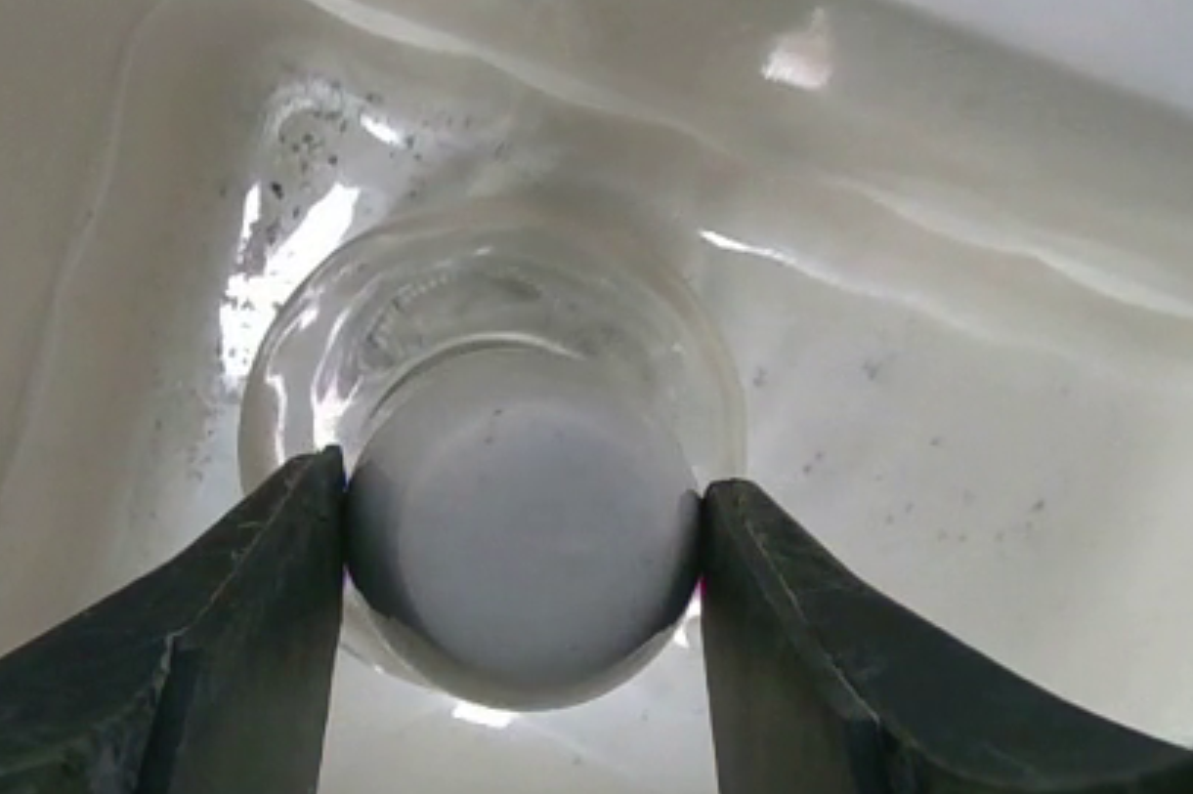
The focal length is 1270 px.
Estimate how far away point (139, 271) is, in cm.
23.8
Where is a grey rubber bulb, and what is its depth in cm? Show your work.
Position in the image: (520, 511)
Endpoints: (521, 350), (521, 707)
Apparent size = 707 - 350 = 357 px
True size ≈ 3.9 cm
Depth = focal length · true size / apparent size = 1270 · 3.9 / 357 = 13.9 cm
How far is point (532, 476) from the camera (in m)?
0.133
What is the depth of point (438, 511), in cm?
13.3
